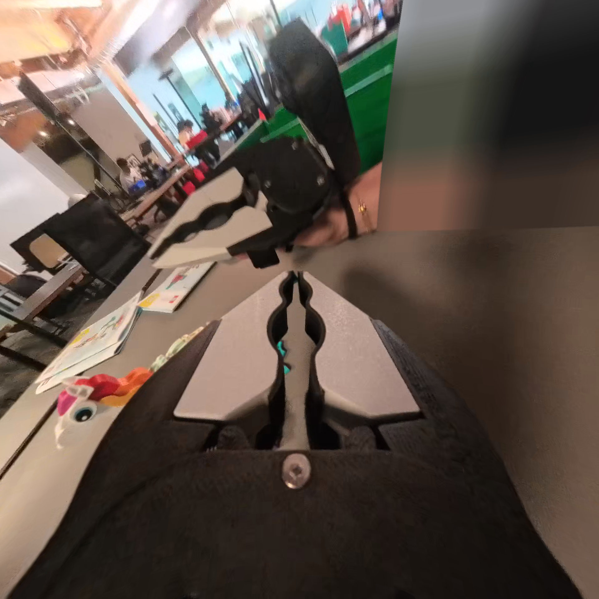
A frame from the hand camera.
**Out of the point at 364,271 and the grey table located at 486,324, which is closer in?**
The grey table located at 486,324 is in front.

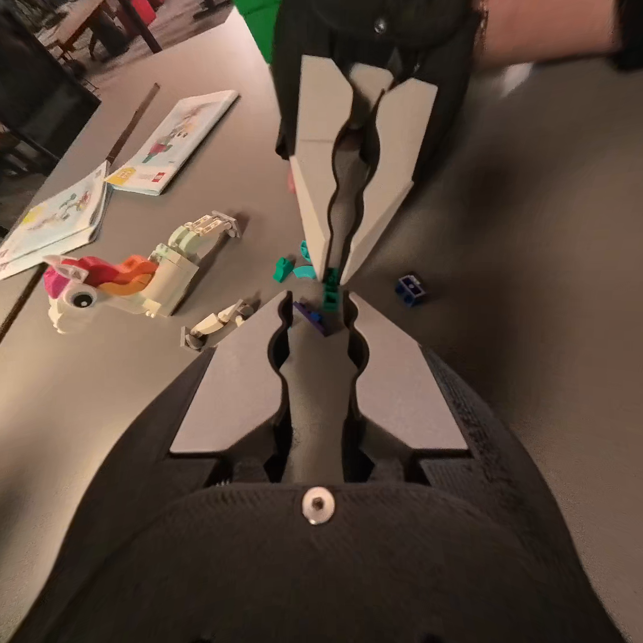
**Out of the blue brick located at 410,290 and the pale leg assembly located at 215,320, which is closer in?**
The blue brick is in front.

